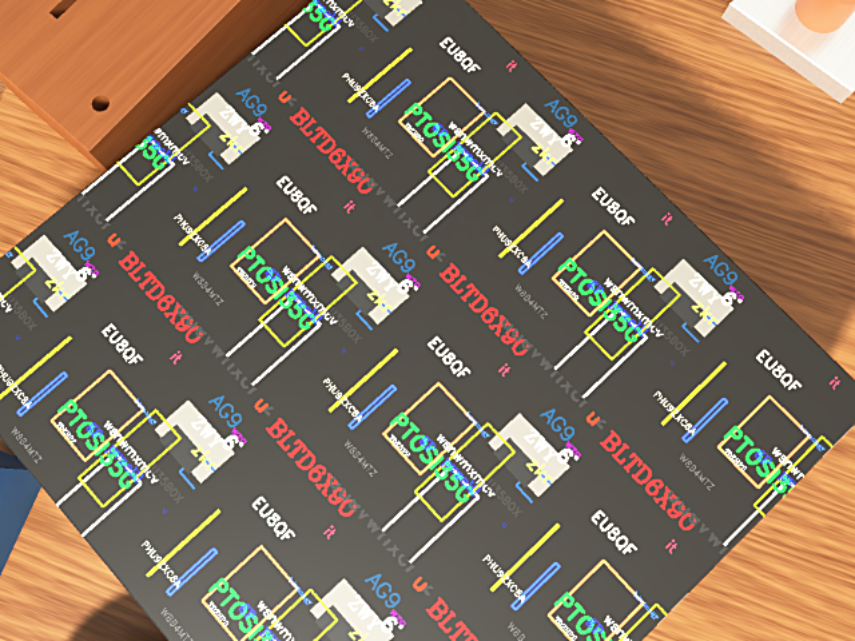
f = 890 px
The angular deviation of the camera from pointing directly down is 11°.
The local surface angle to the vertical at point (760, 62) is 90°.
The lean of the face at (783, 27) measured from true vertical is 90°.
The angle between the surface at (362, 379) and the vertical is 90°.
